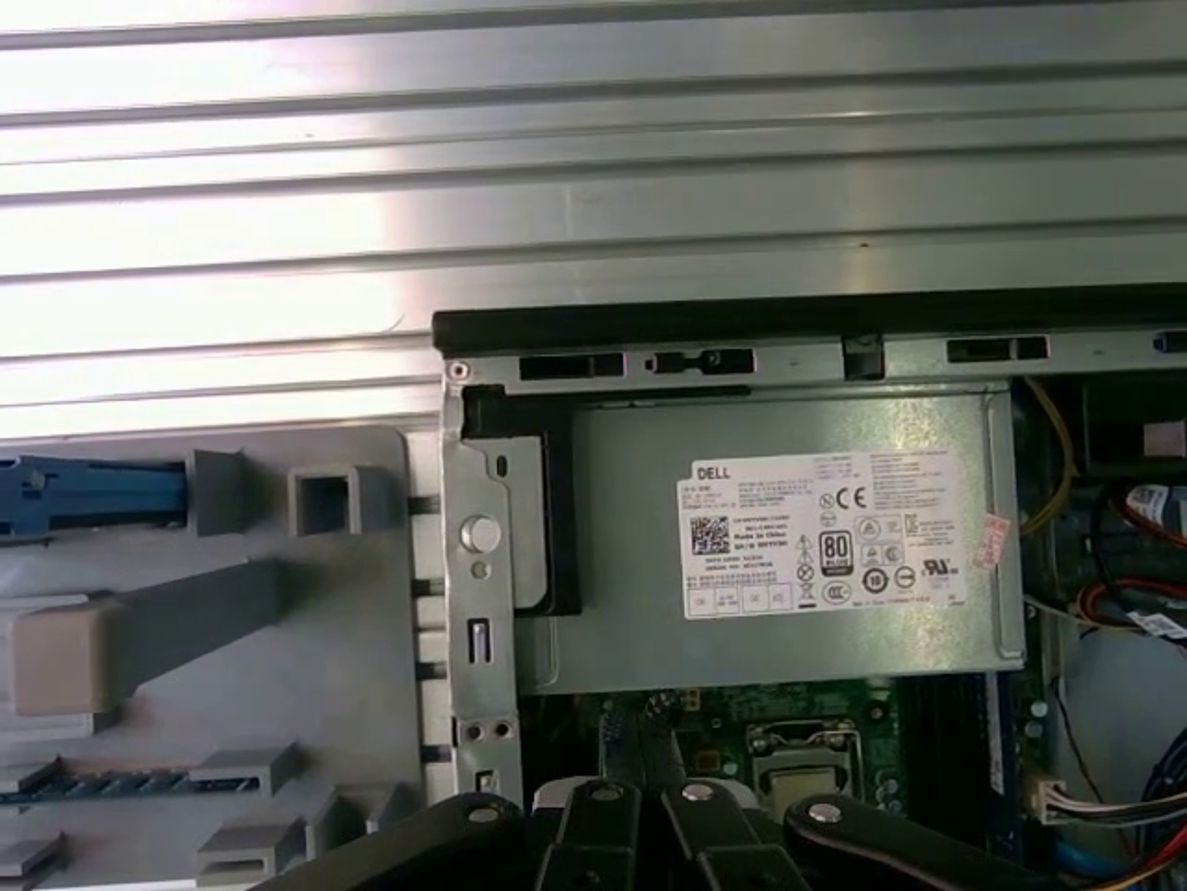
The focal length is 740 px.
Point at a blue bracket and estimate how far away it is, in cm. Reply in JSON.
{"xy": [47, 492], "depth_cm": 23.0}
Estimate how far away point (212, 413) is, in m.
0.35
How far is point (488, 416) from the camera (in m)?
0.19
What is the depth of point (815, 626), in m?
0.20
